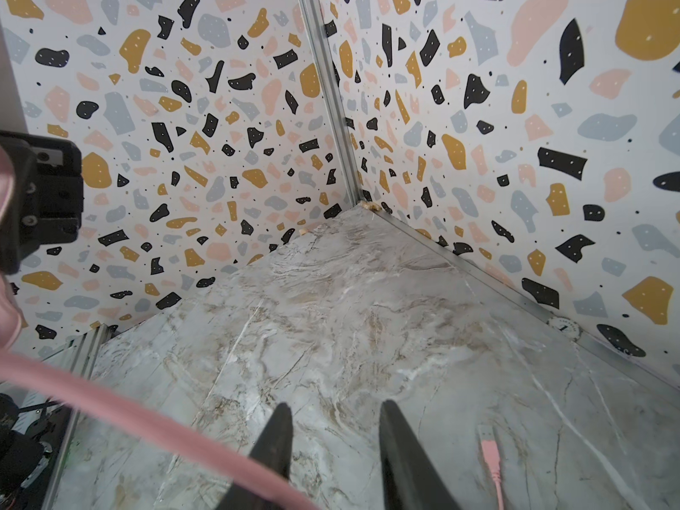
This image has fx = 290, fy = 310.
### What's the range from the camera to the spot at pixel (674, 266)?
28.7 cm

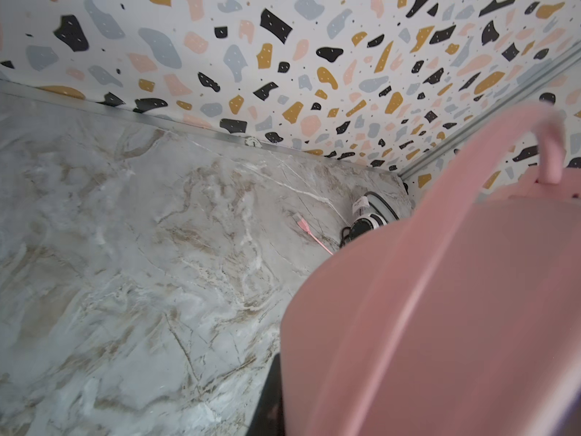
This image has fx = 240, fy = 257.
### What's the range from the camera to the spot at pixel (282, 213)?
49.6 cm

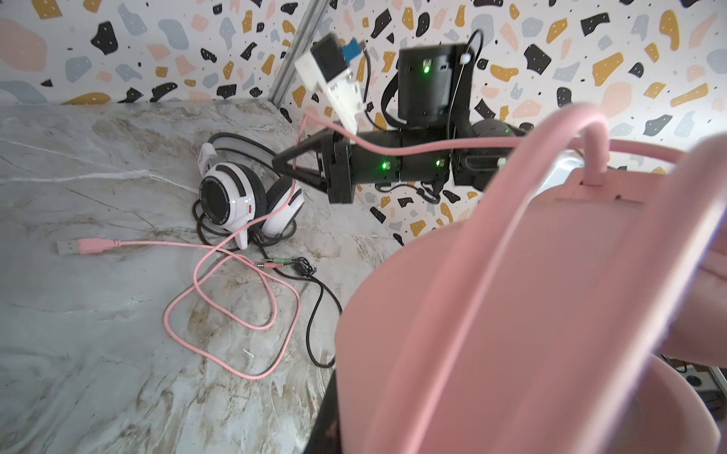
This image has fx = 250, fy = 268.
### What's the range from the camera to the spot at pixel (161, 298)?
30.8 cm

